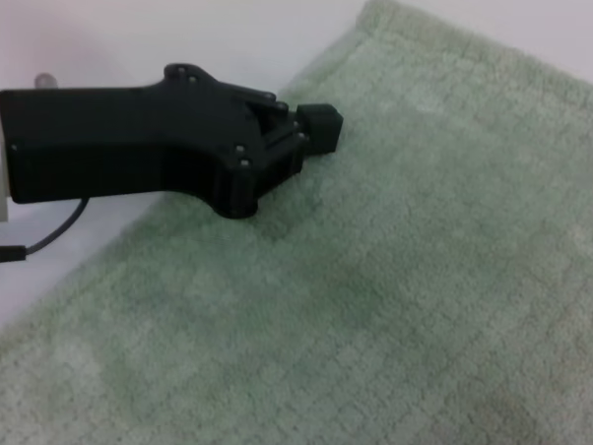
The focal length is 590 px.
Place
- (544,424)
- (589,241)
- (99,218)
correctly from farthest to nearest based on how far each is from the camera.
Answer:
1. (99,218)
2. (589,241)
3. (544,424)

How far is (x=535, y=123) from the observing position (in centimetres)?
27.5

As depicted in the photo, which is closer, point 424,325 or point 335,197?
point 424,325

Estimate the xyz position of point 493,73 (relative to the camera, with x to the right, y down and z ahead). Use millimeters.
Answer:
(96, -73, 292)

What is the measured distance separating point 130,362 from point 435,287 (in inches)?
5.04

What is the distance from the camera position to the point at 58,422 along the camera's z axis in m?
0.237

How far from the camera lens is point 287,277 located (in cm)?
25.5

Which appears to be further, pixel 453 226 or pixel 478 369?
pixel 453 226

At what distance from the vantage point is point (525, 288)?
23.6 cm

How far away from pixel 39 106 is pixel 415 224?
0.156 metres

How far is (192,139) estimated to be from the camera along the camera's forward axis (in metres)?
0.233

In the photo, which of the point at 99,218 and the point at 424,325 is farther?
the point at 99,218

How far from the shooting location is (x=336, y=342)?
0.776ft

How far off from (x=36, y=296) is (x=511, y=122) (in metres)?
0.231

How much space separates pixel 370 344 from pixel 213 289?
72 mm

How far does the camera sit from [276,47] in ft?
1.098

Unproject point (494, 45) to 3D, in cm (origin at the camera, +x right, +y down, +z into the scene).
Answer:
(9.8, -8.8, 29.8)

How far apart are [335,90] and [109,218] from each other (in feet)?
0.425

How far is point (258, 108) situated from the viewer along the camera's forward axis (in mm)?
262

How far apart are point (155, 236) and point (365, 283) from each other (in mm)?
100

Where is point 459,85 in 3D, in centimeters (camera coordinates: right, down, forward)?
(8.0, -6.7, 29.3)

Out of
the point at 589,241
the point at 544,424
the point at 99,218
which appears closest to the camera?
the point at 544,424

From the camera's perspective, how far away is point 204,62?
1.111 feet
